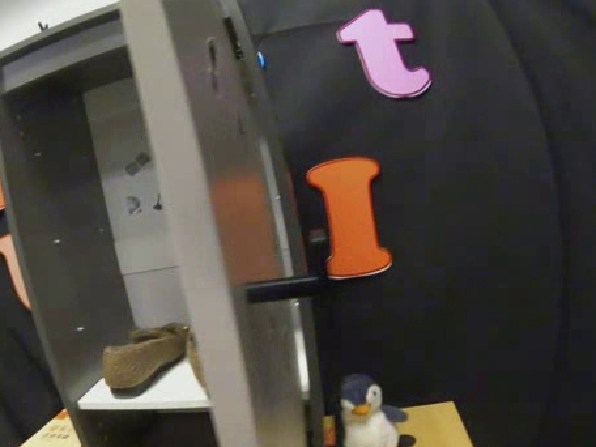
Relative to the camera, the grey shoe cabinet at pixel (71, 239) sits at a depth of 60 cm.
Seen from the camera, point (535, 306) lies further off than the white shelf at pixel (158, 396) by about 39 cm.
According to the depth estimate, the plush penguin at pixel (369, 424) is 70 cm from the camera.
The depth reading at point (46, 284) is 51 cm.
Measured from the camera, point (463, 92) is 90 cm away.
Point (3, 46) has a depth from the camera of 100 cm.
